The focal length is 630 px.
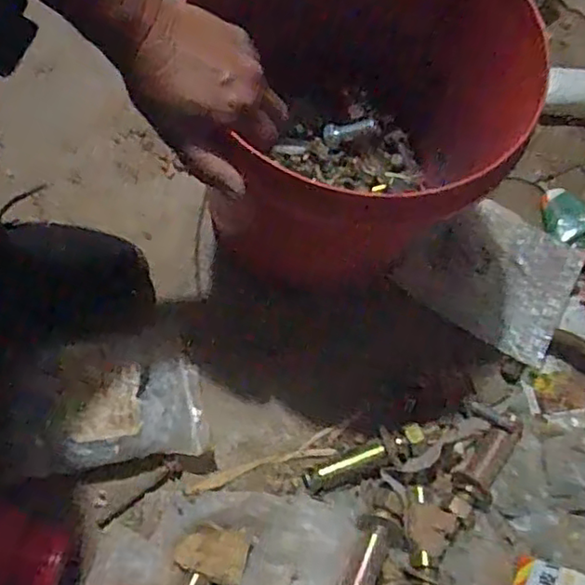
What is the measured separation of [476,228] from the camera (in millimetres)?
609

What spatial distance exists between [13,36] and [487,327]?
45.5cm

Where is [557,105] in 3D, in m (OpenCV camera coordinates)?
(0.281, -0.200, 0.664)

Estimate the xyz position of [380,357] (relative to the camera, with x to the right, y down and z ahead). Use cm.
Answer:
(7.9, 5.8, 57.9)

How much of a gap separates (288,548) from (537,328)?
29.2 centimetres

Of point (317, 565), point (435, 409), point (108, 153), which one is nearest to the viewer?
point (317, 565)

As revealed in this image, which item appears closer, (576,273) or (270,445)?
(270,445)

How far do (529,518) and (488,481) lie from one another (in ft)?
0.147

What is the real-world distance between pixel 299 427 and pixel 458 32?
36.0 centimetres

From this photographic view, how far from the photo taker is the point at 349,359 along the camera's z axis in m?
0.578

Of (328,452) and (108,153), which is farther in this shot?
(108,153)

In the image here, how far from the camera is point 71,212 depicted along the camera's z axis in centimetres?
59.8

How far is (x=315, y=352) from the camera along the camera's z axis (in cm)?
57.9

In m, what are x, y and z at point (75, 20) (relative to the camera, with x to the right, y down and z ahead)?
(-0.118, -0.148, 0.324)

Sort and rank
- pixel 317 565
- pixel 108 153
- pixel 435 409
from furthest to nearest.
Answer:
pixel 108 153
pixel 435 409
pixel 317 565

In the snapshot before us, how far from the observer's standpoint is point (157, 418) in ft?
1.690

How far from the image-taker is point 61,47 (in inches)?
25.41

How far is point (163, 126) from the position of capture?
1.221ft

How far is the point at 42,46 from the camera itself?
0.640 meters

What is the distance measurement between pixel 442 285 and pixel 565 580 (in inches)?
9.76

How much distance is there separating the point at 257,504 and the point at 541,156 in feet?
1.456

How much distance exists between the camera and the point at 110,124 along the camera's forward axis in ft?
2.061
